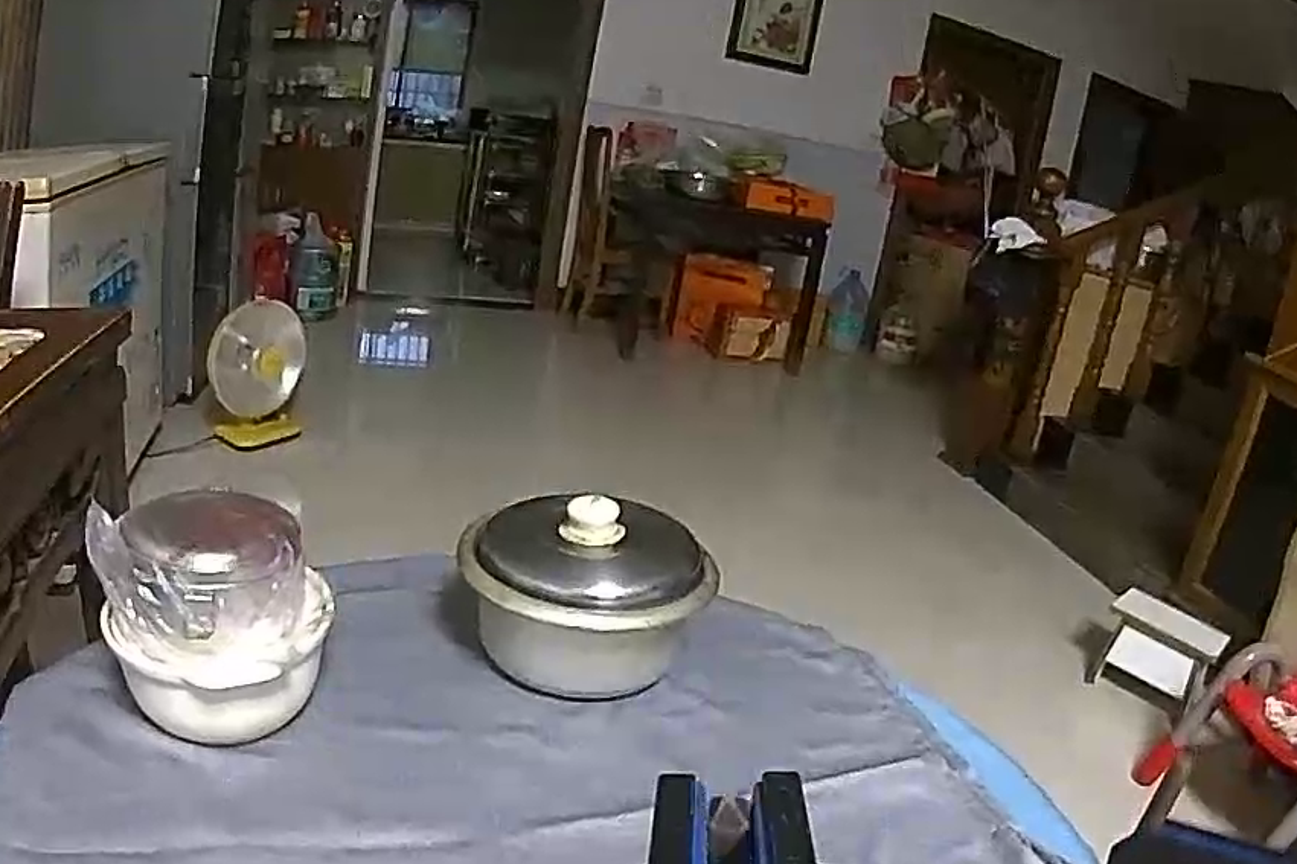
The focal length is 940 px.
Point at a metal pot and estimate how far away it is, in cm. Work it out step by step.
Location: (590, 582)
Edge pixels: (477, 596), (714, 596)
Span in pixels = 714 − 477 = 237 px
Real span ≈ 19.0 cm
Distance = focal length × real span ÷ span in pixels = 940 × 19.0 ÷ 237 = 75.4 cm
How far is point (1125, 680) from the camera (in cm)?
222.8
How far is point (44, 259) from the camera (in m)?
1.34
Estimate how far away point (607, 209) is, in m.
4.43
